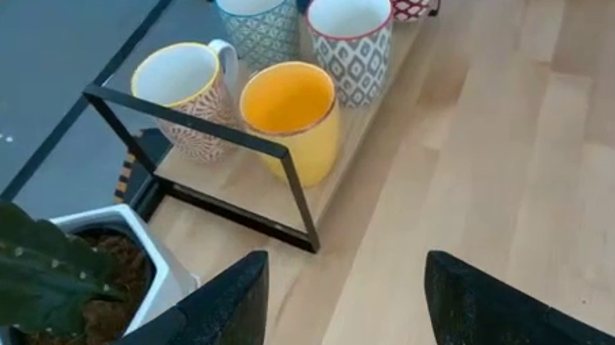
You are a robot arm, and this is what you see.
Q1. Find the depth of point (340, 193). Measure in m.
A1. 0.50 metres

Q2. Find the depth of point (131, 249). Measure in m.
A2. 0.34 metres

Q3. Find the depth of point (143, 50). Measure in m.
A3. 2.10 metres

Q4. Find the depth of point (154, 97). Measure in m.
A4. 0.43 metres

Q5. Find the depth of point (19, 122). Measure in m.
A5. 1.91 metres

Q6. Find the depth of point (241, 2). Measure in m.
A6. 0.49 metres

